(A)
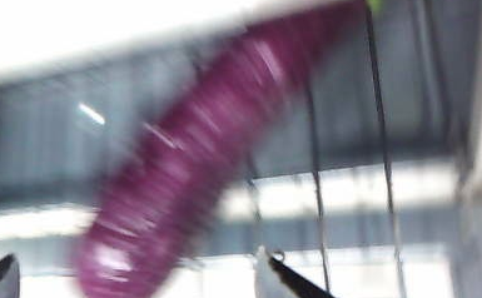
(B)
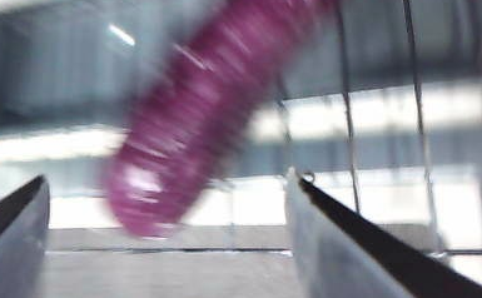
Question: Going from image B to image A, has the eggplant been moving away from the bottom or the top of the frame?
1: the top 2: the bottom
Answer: 1

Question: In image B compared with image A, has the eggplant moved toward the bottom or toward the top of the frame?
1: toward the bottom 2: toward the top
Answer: 2

